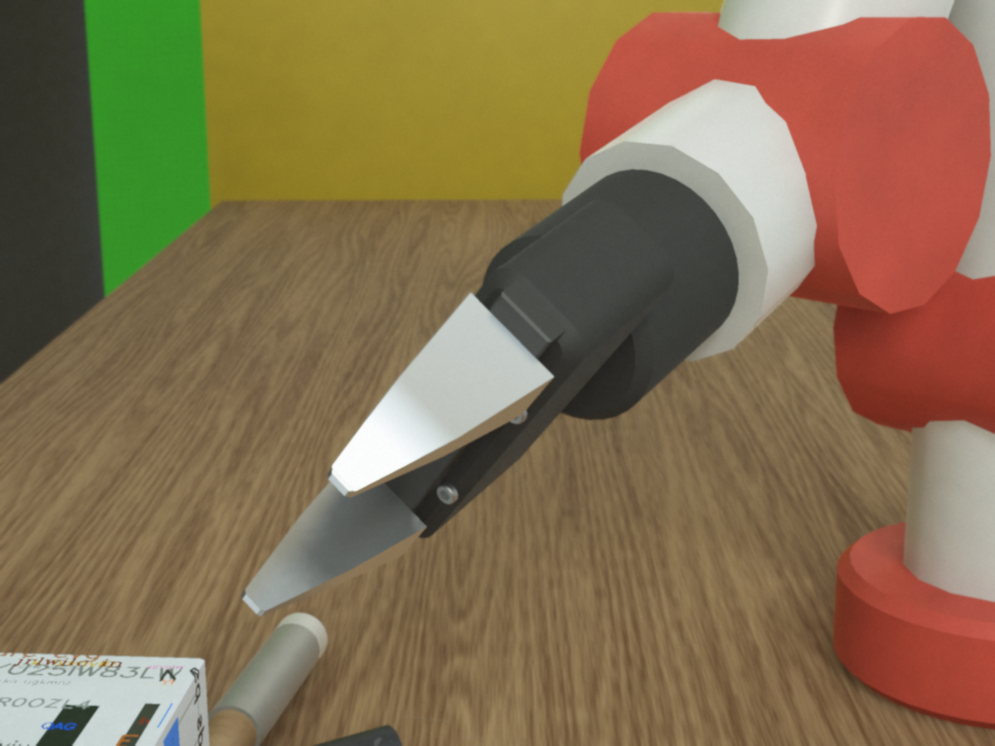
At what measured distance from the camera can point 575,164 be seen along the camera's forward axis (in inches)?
61.15

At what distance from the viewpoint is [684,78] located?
41.5 centimetres

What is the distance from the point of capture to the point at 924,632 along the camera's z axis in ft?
1.55

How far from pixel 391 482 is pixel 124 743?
7.8 cm

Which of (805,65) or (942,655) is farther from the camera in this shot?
(942,655)

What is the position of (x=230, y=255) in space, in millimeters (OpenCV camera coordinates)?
(-219, -96, 1261)

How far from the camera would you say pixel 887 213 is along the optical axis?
1.307 feet

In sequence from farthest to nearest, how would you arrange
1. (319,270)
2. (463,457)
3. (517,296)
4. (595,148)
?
1. (319,270)
2. (595,148)
3. (463,457)
4. (517,296)

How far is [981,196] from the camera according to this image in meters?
0.43

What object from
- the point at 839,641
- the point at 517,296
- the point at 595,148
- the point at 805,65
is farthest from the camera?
the point at 839,641

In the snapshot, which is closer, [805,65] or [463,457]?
[463,457]

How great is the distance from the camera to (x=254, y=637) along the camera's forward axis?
540 millimetres

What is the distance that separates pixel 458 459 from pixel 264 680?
0.17 metres

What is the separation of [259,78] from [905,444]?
0.95m

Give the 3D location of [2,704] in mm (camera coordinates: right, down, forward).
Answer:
(-102, 69, 318)

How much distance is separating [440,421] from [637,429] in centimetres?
50.4

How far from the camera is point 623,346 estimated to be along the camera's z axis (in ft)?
1.13

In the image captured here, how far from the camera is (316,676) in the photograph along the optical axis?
0.51m

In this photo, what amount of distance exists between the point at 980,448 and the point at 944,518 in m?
0.03

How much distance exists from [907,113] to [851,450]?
371 millimetres

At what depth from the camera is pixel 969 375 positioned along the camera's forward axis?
460 mm

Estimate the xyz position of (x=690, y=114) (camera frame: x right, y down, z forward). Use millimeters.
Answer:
(48, -65, 386)

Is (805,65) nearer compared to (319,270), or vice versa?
(805,65)
